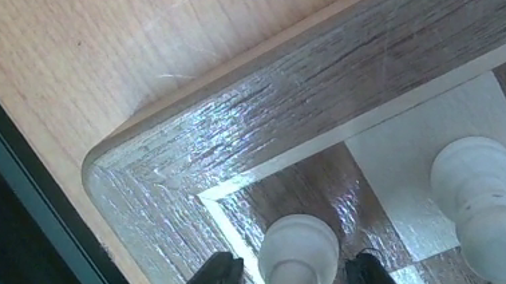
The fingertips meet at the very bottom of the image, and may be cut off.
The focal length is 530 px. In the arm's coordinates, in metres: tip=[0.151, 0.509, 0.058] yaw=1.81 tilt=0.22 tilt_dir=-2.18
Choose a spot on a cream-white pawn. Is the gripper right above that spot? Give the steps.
Cream-white pawn: at (297, 257)
Going straight down, the gripper lands at: (296, 282)
Gap right in the image ~ -0.001 m
Gap up in the image ~ 0.003 m
Image right, in the arm's axes = (cos(yaw), sin(yaw)) = (cos(1.81), sin(1.81)) = (-0.237, 0.972)
Image up, in the arm's axes = (-sin(yaw), cos(yaw)) = (-0.972, -0.237)
Move = gap right * image right + gap up * image up = -0.001 * (-0.237, 0.972) + 0.003 * (-0.972, -0.237) = (-0.003, -0.002) m
Goal = tip + move = (0.151, 0.509) + (-0.003, -0.002) = (0.148, 0.507) m
Distance to move = sqrt((-0.003)**2 + (-0.002)**2) = 0.004 m
Lined up (within 0.02 m)? 0.004 < 0.02, so yes
